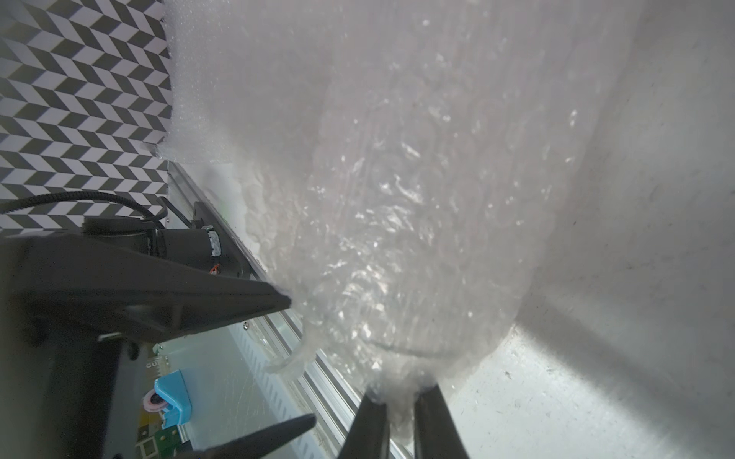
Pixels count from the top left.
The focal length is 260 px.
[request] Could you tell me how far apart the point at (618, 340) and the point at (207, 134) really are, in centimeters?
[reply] 44.0
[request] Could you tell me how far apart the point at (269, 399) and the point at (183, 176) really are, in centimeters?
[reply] 35.4
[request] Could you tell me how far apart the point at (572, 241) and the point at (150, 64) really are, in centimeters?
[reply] 62.5
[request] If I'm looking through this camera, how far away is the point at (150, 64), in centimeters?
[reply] 42.9
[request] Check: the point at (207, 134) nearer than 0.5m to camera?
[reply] Yes
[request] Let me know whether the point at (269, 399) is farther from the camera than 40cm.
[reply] No
